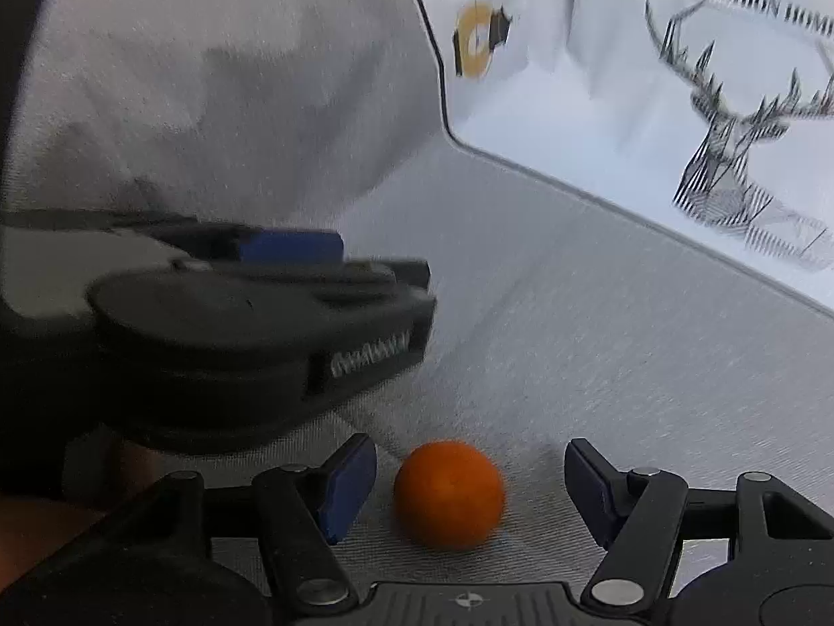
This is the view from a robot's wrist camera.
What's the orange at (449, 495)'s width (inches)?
The orange at (449, 495): about 1.5 inches.
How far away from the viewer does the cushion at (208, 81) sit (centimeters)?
I'd say 18.1 centimeters.
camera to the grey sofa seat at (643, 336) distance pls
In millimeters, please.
The depth is 232 millimeters.
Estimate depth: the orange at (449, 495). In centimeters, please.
The camera is 15.1 centimeters from the orange at (449, 495).
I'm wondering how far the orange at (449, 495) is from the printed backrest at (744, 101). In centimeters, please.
Close to 35.2 centimeters.
